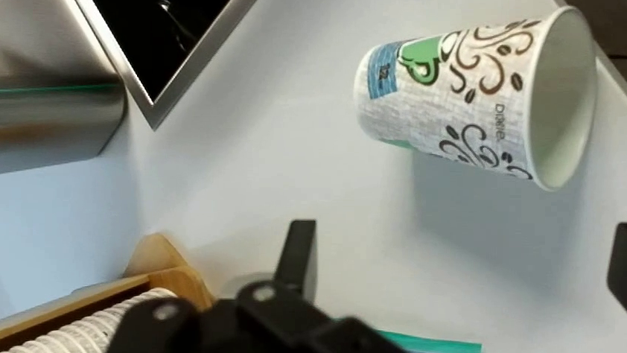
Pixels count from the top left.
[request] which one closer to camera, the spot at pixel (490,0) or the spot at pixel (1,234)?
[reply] The spot at pixel (490,0).
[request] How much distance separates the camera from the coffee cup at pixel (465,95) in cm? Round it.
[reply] Around 25 centimetres.
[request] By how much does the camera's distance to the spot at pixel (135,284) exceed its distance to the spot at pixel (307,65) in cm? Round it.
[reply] Around 8 centimetres.
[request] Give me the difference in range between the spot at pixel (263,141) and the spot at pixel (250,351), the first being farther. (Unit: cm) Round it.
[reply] Around 33 centimetres.
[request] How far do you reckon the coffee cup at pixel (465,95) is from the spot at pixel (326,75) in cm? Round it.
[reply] Around 16 centimetres.
